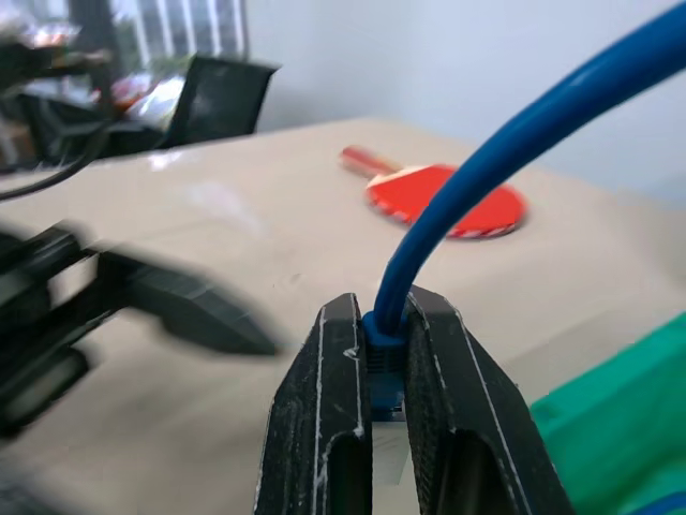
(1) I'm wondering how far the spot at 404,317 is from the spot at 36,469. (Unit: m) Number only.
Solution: 0.196
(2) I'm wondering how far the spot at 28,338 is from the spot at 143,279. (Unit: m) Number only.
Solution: 0.039
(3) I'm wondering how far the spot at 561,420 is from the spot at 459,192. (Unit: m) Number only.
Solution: 0.105
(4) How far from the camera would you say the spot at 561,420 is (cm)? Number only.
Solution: 13.0
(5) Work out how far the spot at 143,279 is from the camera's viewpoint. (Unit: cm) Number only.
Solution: 15.1
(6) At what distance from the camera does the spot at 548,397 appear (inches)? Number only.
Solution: 5.4
